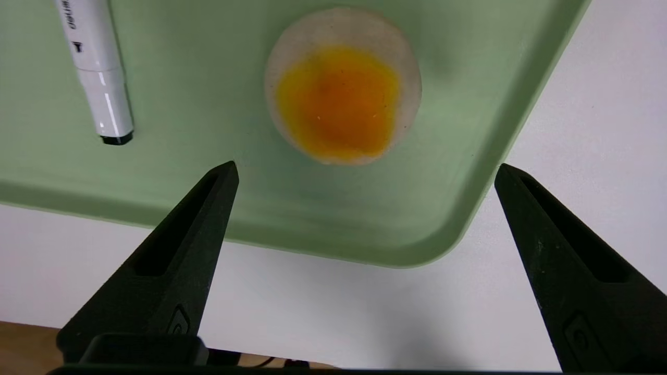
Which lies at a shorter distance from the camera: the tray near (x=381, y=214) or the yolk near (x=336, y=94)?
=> The yolk
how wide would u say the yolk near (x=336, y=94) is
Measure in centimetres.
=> 4.8 cm
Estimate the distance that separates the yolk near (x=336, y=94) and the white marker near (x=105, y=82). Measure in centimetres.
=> 10.2 cm
